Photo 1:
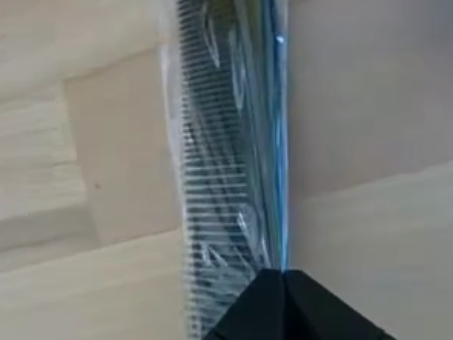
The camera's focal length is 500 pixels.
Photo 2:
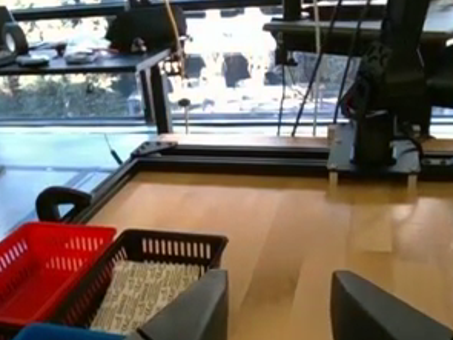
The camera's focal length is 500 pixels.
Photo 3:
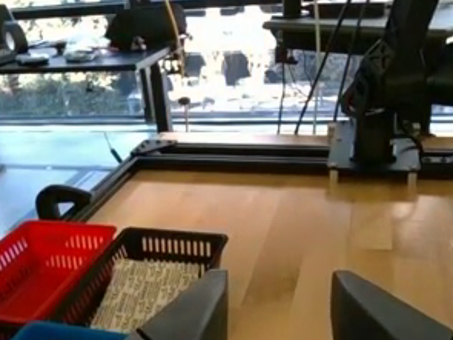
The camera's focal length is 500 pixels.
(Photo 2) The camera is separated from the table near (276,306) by 46 cm.
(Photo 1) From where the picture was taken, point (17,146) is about 14 cm away.
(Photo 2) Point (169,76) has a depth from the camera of 239 cm.
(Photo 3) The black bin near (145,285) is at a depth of 45 cm.
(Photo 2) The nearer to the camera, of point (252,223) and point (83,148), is point (252,223).
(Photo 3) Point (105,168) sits 301 cm from the camera.
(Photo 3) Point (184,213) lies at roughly 65 cm from the camera.
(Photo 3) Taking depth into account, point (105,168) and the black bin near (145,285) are 264 cm apart.
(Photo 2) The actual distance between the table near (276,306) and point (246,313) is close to 3 cm.
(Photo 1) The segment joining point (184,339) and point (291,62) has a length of 8 cm.
